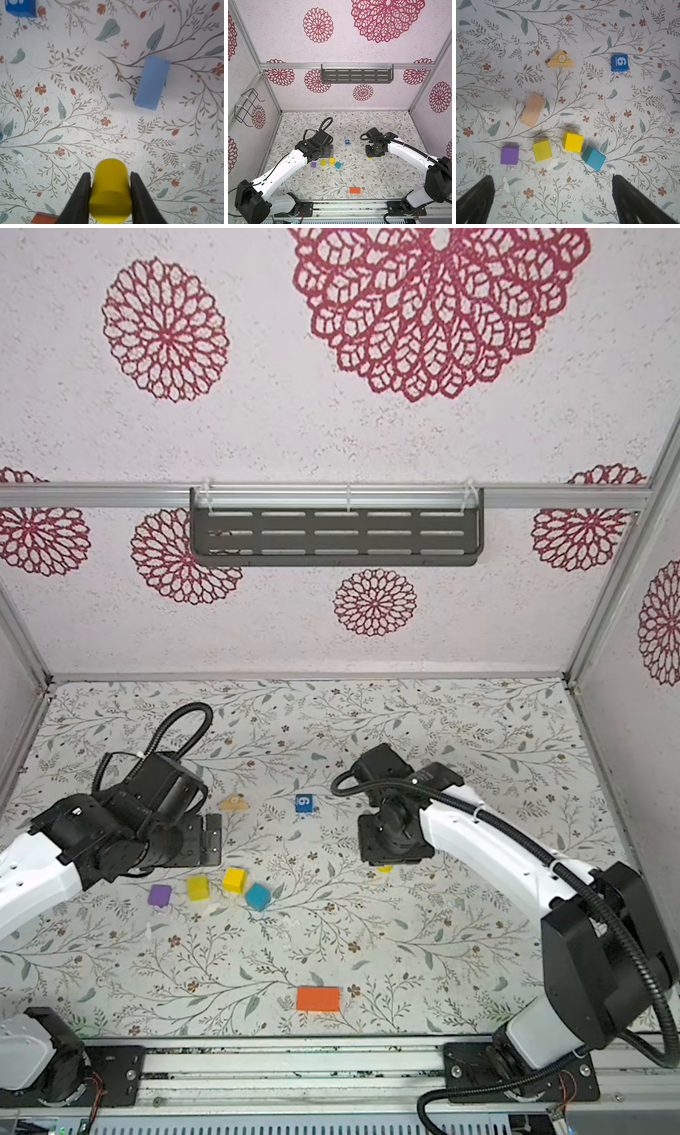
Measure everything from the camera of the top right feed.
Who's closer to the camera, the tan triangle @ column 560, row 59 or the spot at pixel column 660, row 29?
The tan triangle @ column 560, row 59 is in front.
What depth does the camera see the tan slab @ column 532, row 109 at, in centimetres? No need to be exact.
Close to 24 centimetres.
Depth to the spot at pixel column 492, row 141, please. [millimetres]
Looks like 236 millimetres.
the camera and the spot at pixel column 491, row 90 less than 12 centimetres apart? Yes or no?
No.
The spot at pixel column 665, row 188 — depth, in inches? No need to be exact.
12 inches, roughly.
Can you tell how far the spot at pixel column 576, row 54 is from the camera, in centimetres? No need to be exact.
Close to 28 centimetres.
